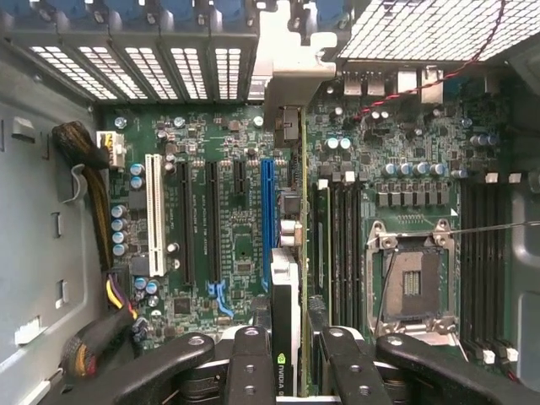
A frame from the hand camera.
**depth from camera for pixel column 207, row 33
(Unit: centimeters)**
13.9 centimeters

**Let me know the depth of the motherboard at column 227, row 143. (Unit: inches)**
9.8 inches

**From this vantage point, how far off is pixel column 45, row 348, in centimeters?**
16.7 centimeters

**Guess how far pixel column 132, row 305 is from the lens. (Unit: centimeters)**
24.4 centimeters

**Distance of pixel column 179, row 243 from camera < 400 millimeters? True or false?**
true

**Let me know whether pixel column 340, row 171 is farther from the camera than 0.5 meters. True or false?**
false

